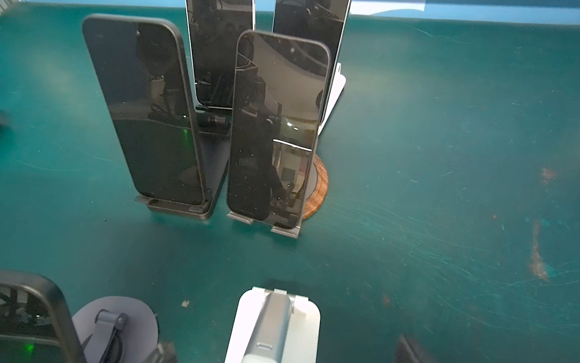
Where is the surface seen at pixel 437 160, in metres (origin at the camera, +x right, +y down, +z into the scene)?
(0.160, -0.021, 0.324)

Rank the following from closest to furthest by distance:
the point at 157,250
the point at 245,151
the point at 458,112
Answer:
the point at 245,151 < the point at 157,250 < the point at 458,112

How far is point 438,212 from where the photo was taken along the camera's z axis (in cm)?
28.9

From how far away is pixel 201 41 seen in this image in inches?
12.06

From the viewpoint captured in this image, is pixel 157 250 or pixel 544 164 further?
pixel 544 164

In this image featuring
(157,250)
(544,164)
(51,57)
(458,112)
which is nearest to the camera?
(157,250)

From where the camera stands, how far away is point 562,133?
1.128ft

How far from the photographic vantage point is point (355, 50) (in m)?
0.44

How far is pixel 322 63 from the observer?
0.21 meters

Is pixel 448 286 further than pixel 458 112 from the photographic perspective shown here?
No

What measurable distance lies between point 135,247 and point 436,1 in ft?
1.76

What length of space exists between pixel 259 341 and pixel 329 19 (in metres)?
0.25

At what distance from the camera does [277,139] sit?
233 millimetres

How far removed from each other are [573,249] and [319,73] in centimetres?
27.2

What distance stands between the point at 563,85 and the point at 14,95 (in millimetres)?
738

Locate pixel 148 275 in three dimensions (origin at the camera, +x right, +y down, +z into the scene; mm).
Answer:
(-129, 79, 254)

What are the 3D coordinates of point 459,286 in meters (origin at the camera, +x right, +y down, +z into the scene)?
(0.143, 0.084, 0.250)

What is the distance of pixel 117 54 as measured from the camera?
0.20 metres

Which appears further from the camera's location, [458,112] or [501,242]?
[458,112]

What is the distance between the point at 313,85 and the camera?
21.2 centimetres

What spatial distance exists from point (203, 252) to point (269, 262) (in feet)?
0.20

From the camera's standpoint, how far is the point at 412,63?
42.1cm

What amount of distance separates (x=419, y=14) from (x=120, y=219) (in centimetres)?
51.7
